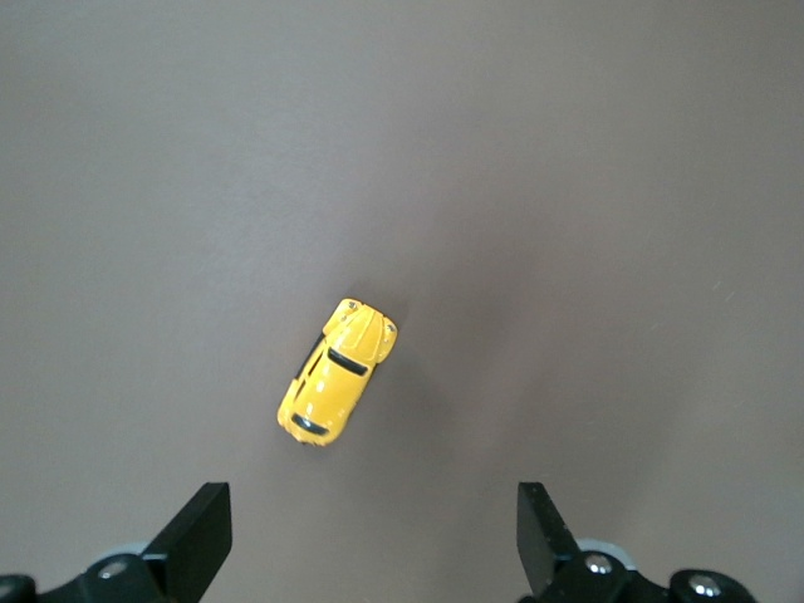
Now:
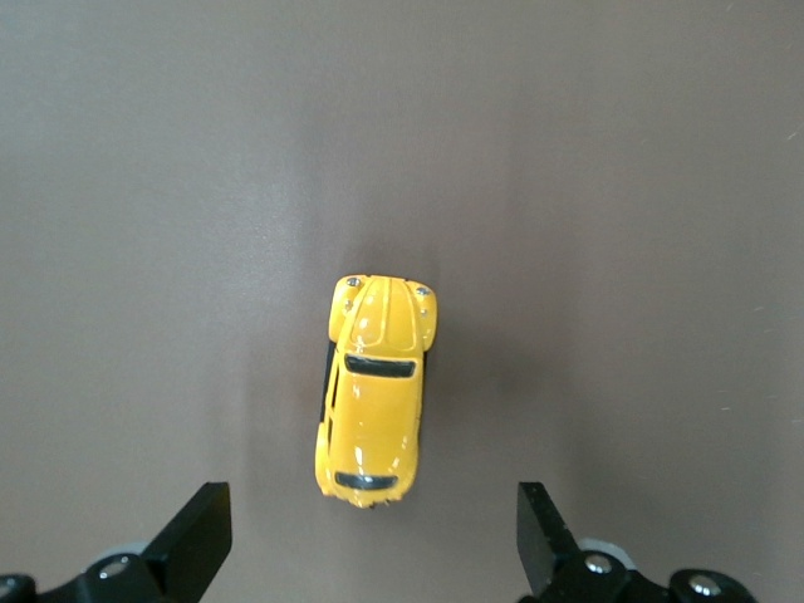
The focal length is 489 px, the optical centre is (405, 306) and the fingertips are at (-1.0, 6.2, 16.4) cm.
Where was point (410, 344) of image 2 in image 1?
[369, 356]
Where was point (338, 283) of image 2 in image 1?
[342, 301]
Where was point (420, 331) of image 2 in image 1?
[379, 350]
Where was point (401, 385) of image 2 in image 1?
[354, 379]
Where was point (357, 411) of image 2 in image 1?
[321, 383]
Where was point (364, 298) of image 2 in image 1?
[355, 317]
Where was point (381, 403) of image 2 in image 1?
[337, 384]
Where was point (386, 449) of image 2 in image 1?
[328, 412]
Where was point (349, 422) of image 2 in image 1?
[314, 388]
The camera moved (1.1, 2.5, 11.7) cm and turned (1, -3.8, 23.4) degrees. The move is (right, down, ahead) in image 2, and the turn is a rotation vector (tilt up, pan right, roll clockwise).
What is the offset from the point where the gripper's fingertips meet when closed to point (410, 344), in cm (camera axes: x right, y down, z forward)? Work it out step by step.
In image 1: (369, 356)
Lens distortion: small
Corrected for the turn = (369, 356) rotated by (-1, 3.8, -23.4) degrees = (425, 368)
Parallax in y = 368 - 344 = 24 px
Pixels from centre = 368 - 306 = 62 px
Depth = (focal length * move down - pixels from centre * move ahead) / parallax = (489 * 2.5 - 62 * 11.7) / 24 = (1222.5 - 725.4) / 24 = 497.1 / 24 = 20.7 cm
Right of the camera = (x - centre x) * depth / focal length = (410 - 405) * 20.7 / 489 = 0.2 cm
Down from the camera = (y - centre y) * depth / focal length = (344 - 306) * 20.7 / 489 = 1.6 cm
Offset = (right, down, depth) - fingertips = (0.2, 1.6, 20.7) - (-1.0, 6.2, 16.4) = (1.2, -4.6, 4.3) cm
Would closing now pinch that exact spot? no
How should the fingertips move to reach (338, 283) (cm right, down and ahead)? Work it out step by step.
In image 1: (342, 301)
Lens distortion: small
Corrected for the turn = (342, 301) rotated by (-1, 3.8, -23.4) degrees = (379, 328)
Parallax in y = 328 - 283 = 45 px
Pixels from centre = 328 - 306 = 22 px
Depth = (focal length * move down - pixels from centre * move ahead) / parallax = (489 * 2.5 - 22 * 11.7) / 45 = (1222.5 - 257.4) / 45 = 965.1 / 45 = 21.4 cm
Right of the camera = (x - centre x) * depth / focal length = (338 - 405) * 21.4 / 489 = -2.9 cm
Down from the camera = (y - centre y) * depth / focal length = (283 - 306) * 21.4 / 489 = -1.0 cm
Offset = (right, down, depth) - fingertips = (-2.9, -1.0, 21.4) - (-1.0, 6.2, 16.4) = (-1.9, -7.2, 5.0) cm
Would closing now pinch that exact spot? no
